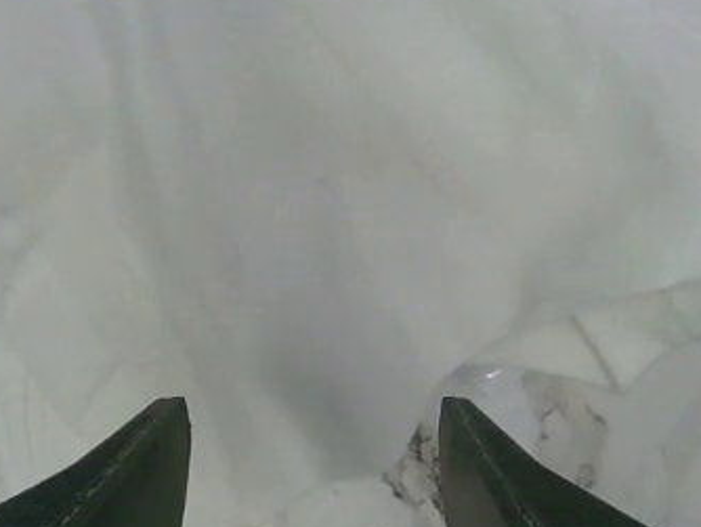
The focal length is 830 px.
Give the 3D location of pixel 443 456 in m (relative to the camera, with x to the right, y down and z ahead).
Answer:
(0.017, 0.035, 0.148)

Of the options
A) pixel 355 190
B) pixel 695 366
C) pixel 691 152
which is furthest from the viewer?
pixel 695 366

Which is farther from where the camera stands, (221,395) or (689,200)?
(221,395)

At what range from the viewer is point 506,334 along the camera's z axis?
0.217 meters

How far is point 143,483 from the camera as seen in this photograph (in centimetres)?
11.5

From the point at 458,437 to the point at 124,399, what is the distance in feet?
0.370

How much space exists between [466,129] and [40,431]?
134 mm

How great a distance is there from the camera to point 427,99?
200mm

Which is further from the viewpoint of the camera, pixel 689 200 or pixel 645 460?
pixel 645 460

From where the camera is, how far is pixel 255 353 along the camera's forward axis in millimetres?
213

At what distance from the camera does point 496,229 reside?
0.208 meters

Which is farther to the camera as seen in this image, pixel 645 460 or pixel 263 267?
pixel 645 460

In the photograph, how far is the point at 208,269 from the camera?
206 mm

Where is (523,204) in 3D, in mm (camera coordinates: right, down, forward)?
(43, -14, 205)

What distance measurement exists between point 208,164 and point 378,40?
0.163 ft

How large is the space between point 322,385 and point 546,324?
0.200 ft

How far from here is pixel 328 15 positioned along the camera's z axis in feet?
0.635

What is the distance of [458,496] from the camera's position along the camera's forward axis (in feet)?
0.420

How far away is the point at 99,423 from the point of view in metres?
0.214

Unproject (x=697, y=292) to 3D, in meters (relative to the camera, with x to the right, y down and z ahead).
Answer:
(0.086, 0.007, 0.204)

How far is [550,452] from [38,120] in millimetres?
158

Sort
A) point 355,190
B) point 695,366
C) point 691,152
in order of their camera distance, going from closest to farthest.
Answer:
1. point 691,152
2. point 355,190
3. point 695,366

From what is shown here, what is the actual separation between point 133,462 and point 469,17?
13.1cm
